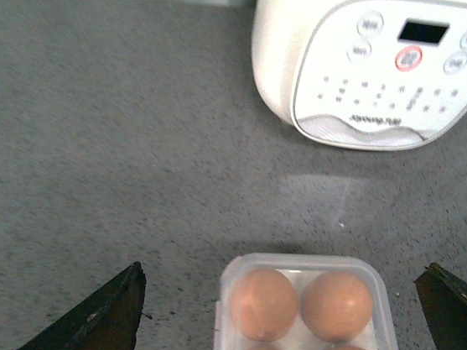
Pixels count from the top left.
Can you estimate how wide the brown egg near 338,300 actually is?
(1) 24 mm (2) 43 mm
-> 2
